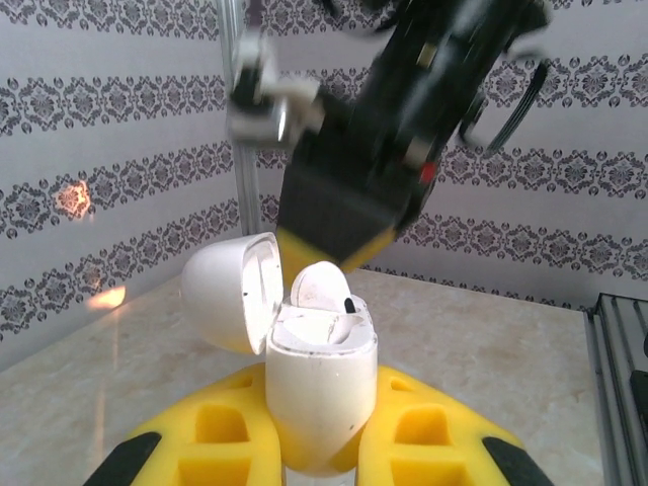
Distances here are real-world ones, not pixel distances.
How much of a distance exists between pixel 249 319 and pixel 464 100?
6.98 inches

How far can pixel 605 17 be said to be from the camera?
544 mm

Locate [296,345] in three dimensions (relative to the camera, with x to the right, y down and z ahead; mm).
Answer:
(-4, 17, 66)

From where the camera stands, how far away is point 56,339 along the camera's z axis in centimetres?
61.4

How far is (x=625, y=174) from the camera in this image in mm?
596

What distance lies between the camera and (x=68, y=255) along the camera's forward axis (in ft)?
2.02

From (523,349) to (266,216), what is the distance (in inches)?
24.65

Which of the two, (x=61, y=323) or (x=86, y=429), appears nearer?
(x=86, y=429)

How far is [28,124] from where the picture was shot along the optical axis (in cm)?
54.4

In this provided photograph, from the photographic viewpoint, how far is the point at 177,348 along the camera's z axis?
57.6 centimetres

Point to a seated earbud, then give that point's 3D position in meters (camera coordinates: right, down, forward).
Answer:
[322,286], at (0.001, 0.009, 0.087)

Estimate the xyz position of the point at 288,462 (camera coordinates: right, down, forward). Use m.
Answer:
(-0.005, 0.038, 0.069)

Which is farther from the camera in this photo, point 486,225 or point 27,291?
point 486,225

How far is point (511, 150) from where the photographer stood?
0.66m

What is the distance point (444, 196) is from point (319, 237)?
609 mm

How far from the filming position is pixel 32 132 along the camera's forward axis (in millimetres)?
549

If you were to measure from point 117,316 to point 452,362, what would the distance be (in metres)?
0.53

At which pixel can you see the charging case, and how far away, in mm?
[319,395], 64 mm

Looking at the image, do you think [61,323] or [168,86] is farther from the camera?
[168,86]
